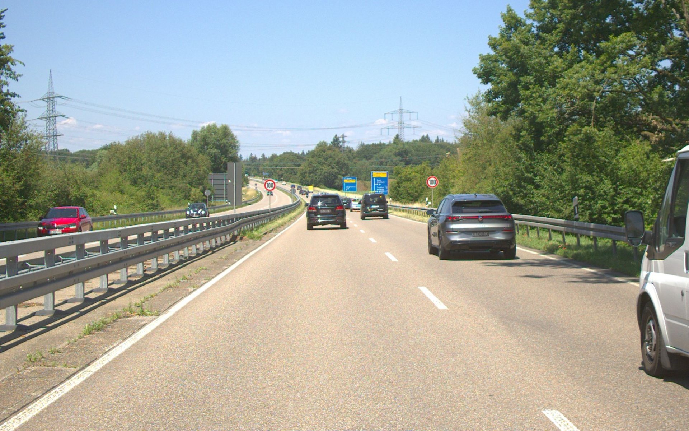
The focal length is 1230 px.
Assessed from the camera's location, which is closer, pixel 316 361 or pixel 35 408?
pixel 35 408

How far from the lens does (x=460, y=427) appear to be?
8.10 m

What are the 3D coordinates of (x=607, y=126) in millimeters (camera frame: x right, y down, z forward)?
(11184, -3543, 51964)

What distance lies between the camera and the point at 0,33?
1905 inches

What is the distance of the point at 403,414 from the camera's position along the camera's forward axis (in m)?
8.68

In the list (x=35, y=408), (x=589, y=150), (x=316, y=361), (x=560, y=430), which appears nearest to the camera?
(x=560, y=430)

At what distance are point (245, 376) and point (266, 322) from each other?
4.37m

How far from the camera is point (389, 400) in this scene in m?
9.21

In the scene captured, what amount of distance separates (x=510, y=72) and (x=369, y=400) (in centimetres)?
4677

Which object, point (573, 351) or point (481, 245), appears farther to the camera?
point (481, 245)

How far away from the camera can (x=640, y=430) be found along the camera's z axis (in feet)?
26.6

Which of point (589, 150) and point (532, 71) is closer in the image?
point (589, 150)

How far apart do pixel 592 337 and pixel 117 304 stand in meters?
7.19

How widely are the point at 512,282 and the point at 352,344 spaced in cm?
918

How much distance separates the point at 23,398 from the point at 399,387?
2.94 m

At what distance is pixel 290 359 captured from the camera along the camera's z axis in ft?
37.9

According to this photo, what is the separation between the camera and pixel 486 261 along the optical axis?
2774 centimetres

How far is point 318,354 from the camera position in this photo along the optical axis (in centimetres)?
1190

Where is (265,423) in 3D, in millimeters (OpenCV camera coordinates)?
(-516, 1419, 8282)

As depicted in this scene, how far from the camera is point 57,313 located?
1615cm

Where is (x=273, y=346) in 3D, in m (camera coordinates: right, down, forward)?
(-0.70, 1.37, 12.61)

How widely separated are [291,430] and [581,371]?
12.1 feet

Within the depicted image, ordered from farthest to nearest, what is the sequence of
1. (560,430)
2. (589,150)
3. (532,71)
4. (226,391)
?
(532,71)
(589,150)
(226,391)
(560,430)
